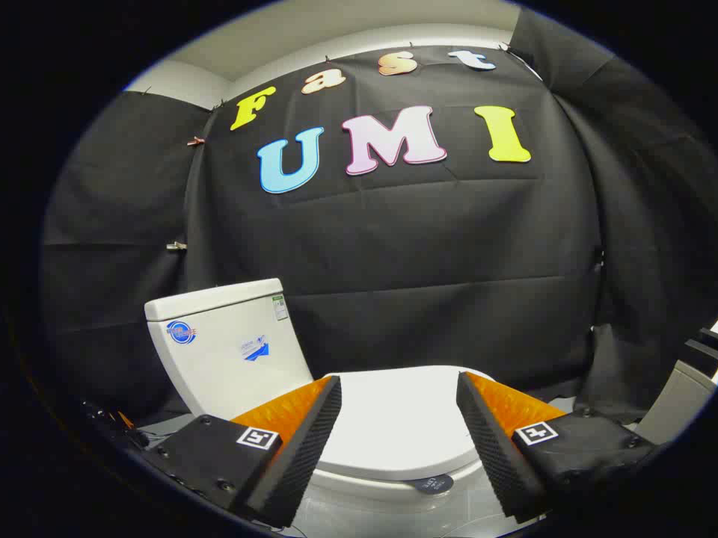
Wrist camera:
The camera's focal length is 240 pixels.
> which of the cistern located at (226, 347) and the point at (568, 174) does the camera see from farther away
The point at (568, 174).
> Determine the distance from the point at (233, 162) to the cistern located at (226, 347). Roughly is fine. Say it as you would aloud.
Nine hundred eighty-six millimetres.
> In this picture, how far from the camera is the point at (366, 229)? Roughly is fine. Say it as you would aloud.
Seven hundred eighty-five millimetres.
